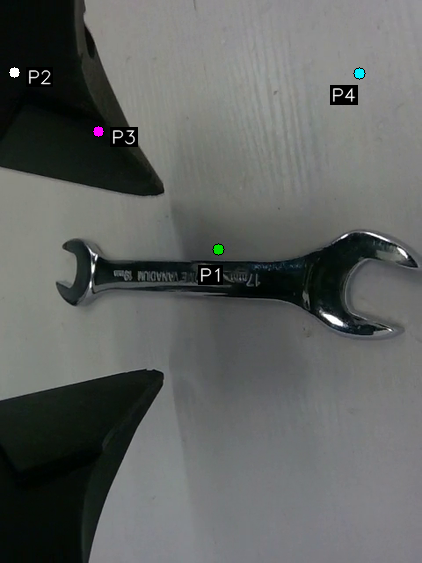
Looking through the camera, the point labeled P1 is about 14.3 centimetres away.
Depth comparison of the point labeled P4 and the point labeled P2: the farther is the point labeled P4.
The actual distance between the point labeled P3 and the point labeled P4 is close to 8.5 centimetres.
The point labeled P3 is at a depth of 8.7 centimetres.
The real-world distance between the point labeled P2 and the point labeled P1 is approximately 9.1 centimetres.
